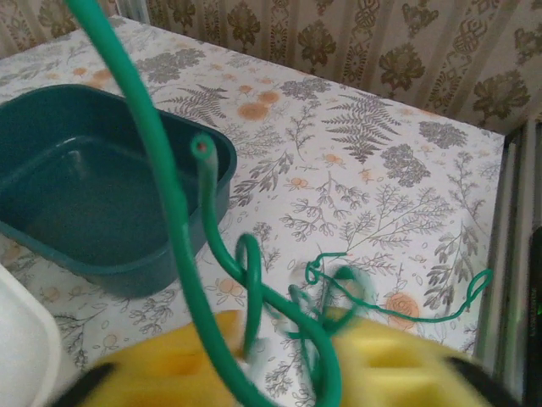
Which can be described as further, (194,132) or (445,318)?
(194,132)

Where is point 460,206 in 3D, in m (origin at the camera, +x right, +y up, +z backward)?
(0.195, -0.003, -0.344)

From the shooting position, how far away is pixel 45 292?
26.3 centimetres

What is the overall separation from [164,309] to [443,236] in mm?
262

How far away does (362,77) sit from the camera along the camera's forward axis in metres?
0.535

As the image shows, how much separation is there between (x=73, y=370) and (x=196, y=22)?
0.609 meters

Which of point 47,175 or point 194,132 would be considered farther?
point 47,175

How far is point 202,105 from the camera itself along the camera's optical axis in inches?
17.44

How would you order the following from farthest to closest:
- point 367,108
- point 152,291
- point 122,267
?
1. point 367,108
2. point 152,291
3. point 122,267

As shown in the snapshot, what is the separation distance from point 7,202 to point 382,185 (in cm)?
37.7

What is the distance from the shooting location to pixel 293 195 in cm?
34.3

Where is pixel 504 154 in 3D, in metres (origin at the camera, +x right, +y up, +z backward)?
(0.298, 0.064, -0.423)

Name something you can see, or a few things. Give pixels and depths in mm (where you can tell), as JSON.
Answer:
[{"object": "teal bin", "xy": [102, 254], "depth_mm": 283}, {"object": "green cable", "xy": [169, 212]}]

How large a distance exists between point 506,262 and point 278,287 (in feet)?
0.706

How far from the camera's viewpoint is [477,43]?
427 mm

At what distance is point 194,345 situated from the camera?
0.233 feet

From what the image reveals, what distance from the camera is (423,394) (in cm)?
5.8

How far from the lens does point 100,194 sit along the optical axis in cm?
32.7
